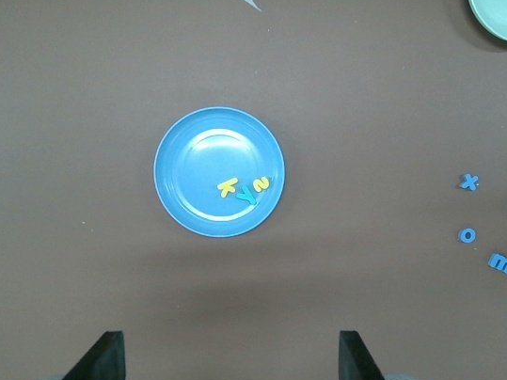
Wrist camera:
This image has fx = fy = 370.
the blue plate located at (218, 169) L/R of the gripper	left
remaining stroke from the fingertips to the blue plate located at (218, 169) (cm)	41.5
